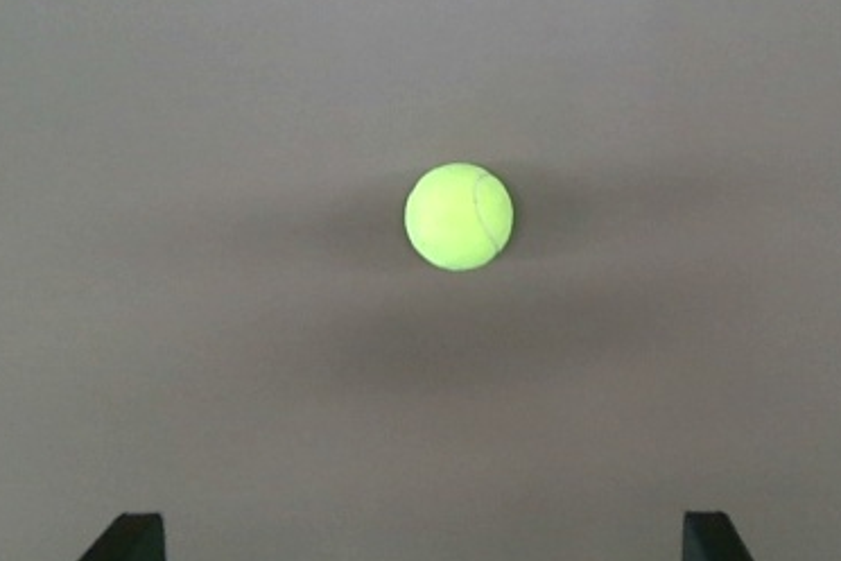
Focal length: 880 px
finger-to-fuzzy yellow-green tennis ball gap: 15.0 in.
